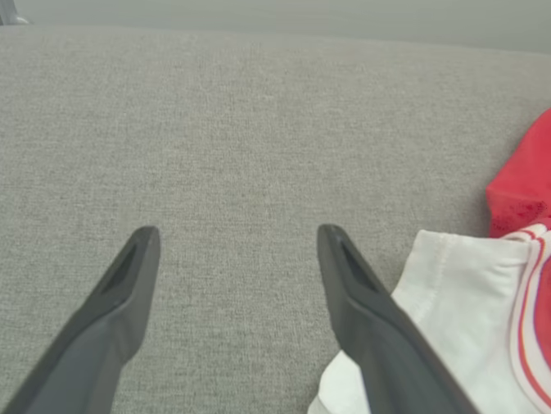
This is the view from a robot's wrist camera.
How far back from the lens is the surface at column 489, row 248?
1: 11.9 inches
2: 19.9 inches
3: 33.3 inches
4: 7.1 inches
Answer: 4
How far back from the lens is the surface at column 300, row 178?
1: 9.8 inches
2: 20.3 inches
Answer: 1
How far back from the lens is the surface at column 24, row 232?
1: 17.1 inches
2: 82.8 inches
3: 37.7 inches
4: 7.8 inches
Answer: 4
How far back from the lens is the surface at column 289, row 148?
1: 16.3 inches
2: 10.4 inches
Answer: 2
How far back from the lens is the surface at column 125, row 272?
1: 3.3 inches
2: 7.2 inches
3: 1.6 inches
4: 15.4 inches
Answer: 1
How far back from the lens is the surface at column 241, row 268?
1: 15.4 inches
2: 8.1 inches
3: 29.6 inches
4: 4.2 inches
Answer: 2
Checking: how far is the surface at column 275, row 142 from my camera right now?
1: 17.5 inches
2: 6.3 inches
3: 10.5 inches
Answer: 3
